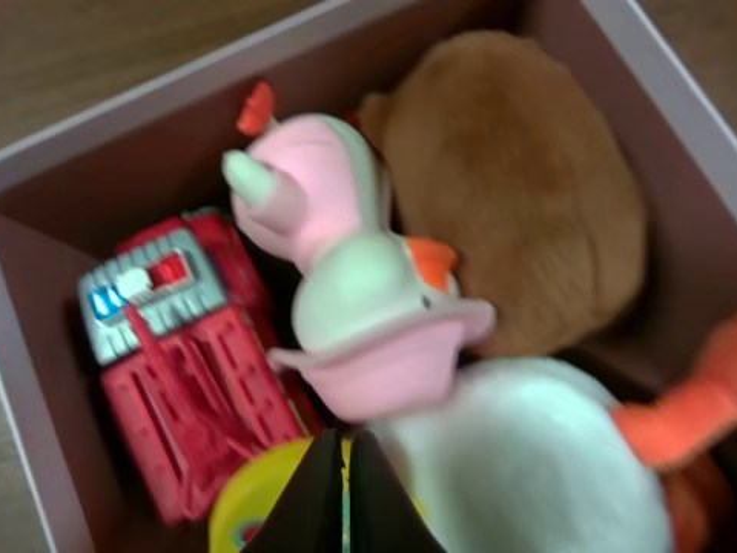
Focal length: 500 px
As the crow flies, point (510, 223) to the container near (20, 300) is 137 mm.
Point (274, 83) lies at a distance from the red toy near (191, 390) of about 97 mm.
In the real scene, point (705, 354) and point (66, 132) are separated by 184 mm, point to point.
The photo places the red toy near (191, 390) at a depth of 137 mm.
Measured from the camera, point (705, 354) is 136 mm away.
The distance between the camera and point (558, 120) comes out to 139 mm.
Between point (558, 120) and point (48, 358), the distance is 157 mm.
The photo places the container near (20, 300) at a depth of 134 mm.
